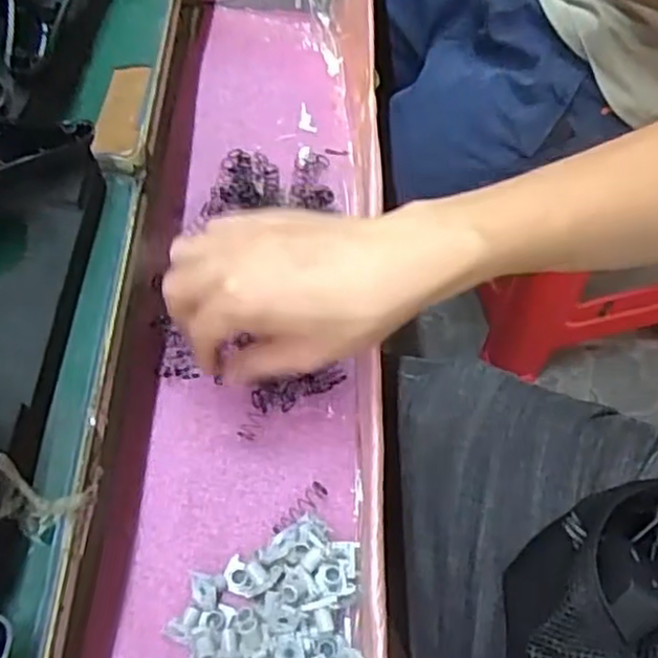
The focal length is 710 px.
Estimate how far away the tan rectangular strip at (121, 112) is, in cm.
46.0
